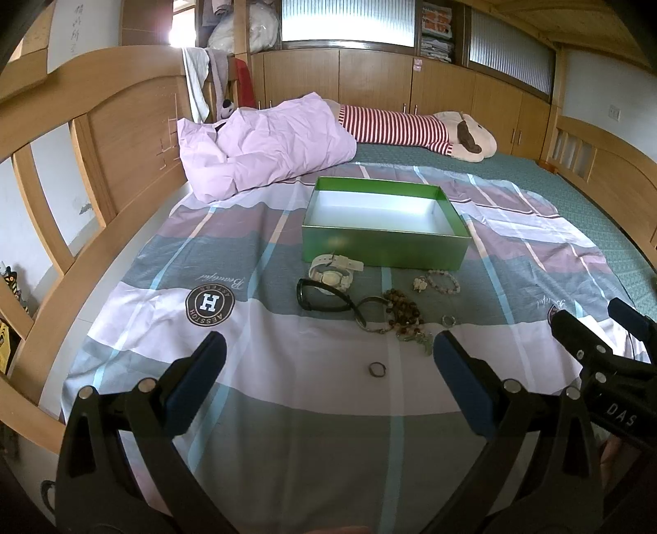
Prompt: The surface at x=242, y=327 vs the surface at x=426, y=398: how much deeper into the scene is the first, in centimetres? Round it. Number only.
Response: 7

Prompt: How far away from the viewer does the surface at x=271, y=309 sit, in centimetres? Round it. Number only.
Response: 34

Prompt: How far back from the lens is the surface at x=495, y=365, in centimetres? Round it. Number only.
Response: 26

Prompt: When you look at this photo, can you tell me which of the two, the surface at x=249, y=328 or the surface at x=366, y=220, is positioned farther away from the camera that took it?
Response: surface at x=366, y=220

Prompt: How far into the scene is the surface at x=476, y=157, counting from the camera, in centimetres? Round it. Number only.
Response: 91

